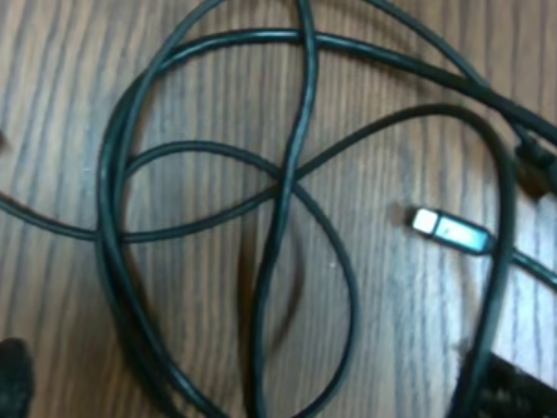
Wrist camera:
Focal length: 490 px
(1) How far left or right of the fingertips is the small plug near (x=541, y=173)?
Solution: Maybe 4.0 inches right.
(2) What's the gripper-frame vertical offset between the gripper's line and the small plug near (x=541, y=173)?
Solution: Nudge it 0.2 inches up.
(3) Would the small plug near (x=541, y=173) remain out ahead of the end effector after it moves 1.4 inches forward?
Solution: yes
